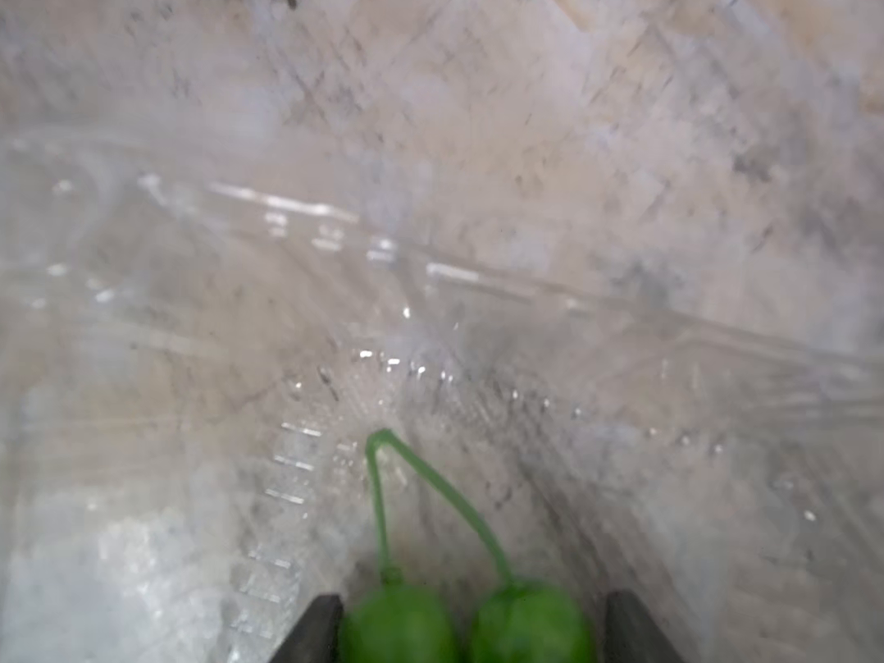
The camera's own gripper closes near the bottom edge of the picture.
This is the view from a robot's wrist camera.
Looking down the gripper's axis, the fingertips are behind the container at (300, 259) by 39mm.
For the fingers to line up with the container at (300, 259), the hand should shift 35mm left.
